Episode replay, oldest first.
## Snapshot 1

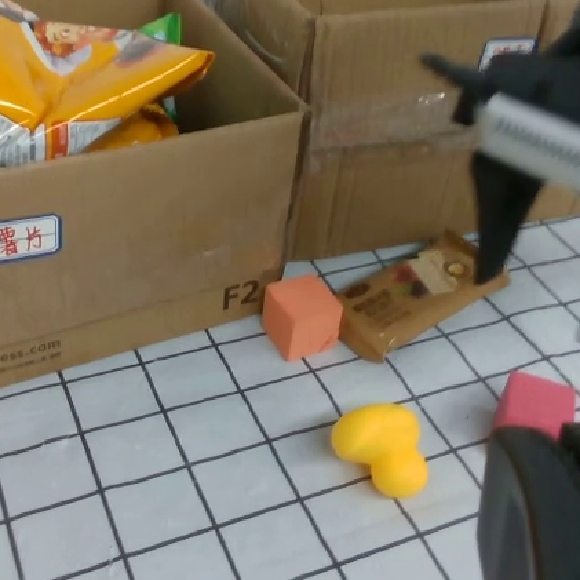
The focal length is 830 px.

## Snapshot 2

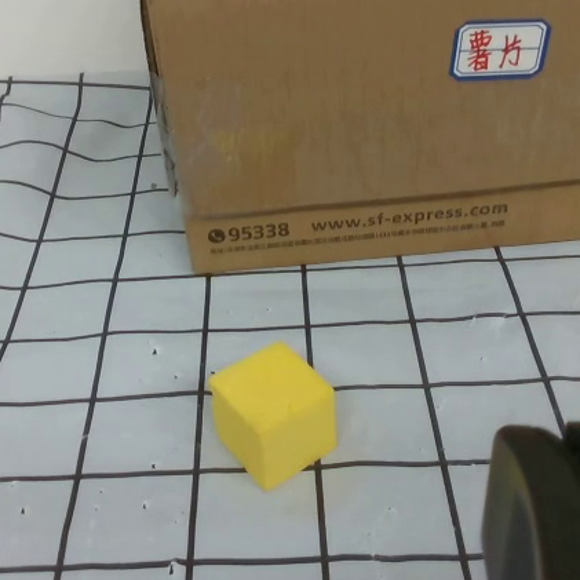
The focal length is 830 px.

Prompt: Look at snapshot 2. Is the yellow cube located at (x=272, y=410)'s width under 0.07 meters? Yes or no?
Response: Yes

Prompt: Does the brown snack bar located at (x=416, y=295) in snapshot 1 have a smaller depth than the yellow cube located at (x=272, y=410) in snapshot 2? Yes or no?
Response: No

